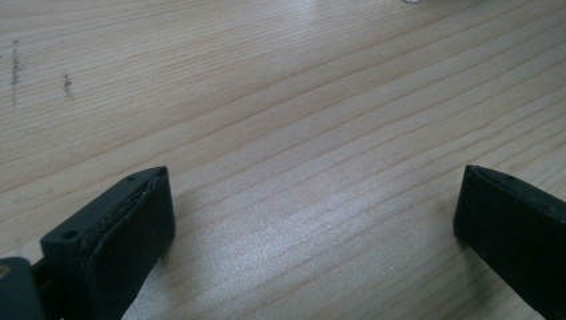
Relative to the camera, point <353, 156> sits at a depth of 11.8 centimetres.
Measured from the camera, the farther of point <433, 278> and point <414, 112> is point <414, 112>.
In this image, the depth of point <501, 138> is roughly 12.5 centimetres.
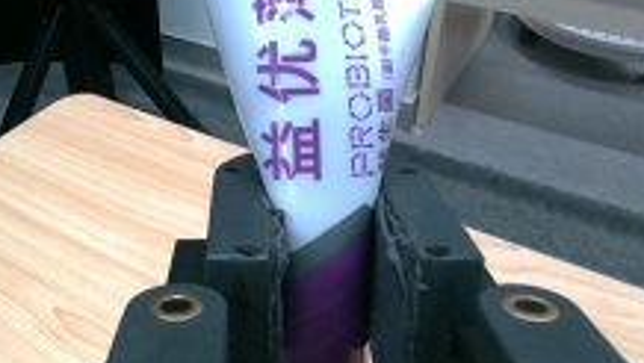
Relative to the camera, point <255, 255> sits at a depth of 7.7 centimetres.
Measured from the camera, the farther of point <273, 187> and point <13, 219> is point <13, 219>.
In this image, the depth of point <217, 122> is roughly 154.8 centimetres.
